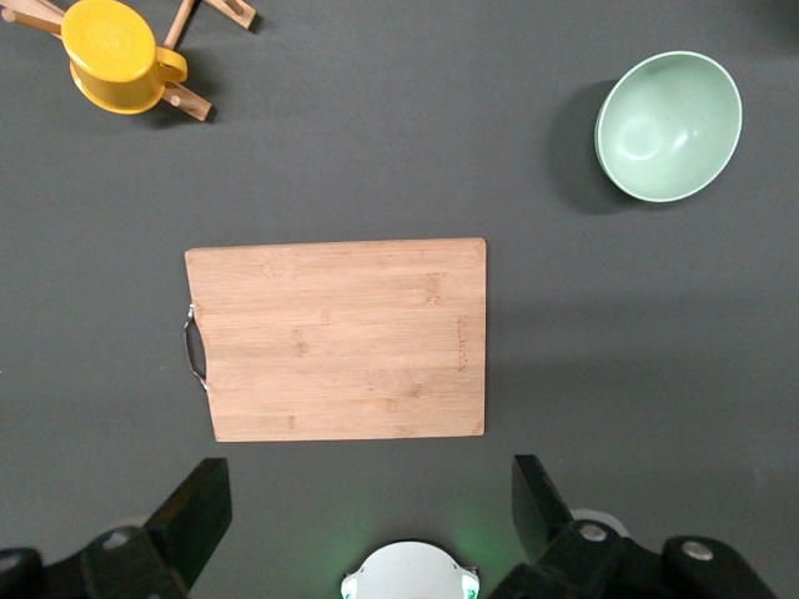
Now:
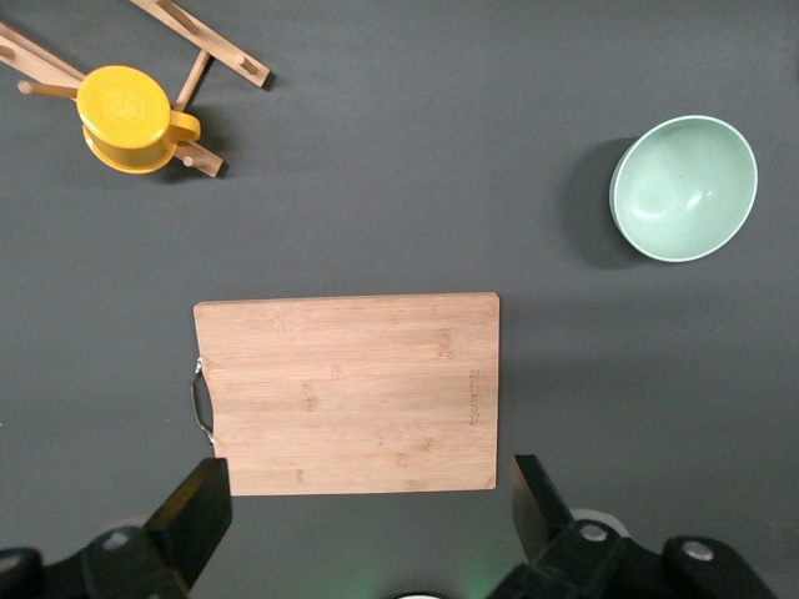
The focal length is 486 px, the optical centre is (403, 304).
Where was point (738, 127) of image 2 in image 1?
[723, 65]
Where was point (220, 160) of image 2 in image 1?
[208, 104]
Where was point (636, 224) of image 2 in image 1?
[622, 166]
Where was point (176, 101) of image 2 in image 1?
[164, 43]
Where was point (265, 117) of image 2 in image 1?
[252, 61]
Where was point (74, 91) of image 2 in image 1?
[59, 26]
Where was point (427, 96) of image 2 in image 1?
[413, 38]
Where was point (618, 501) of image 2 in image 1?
[605, 448]
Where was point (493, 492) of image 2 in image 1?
[482, 439]
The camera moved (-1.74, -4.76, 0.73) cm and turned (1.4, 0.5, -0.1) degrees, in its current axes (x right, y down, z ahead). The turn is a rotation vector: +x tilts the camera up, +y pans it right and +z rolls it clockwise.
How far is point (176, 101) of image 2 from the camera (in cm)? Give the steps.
Same point in image 1: (164, 43)
Lens distortion: small
With the camera's turn undone = (164, 43) rotated by (-1.4, -0.5, 0.1) degrees = (162, 57)
Shift in y = 57 − 101 = -44 px
Pixels from centre = 57 − 304 = -247 px
Depth = (focal length × move down − pixels from centre × move ahead) ÷ shift = (486 × (-4.76) − (-247) × 0.73) ÷ (-44) = (-2313.36 − (-180.31)) ÷ (-44) = -2133.05 ÷ (-44) = 48.5 cm
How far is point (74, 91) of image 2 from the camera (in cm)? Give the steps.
Same point in image 1: (59, 26)
Lens distortion: small
With the camera's turn undone = (59, 26) rotated by (-1.4, -0.5, 0.1) degrees = (58, 39)
Shift in y = 39 − 91 = -52 px
Pixels from centre = 39 − 304 = -265 px
Depth = (focal length × move down − pixels from centre × move ahead) ÷ shift = (486 × (-4.76) − (-265) × 0.73) ÷ (-52) = (-2313.36 − (-193.45)) ÷ (-52) = -2119.91 ÷ (-52) = 40.8 cm
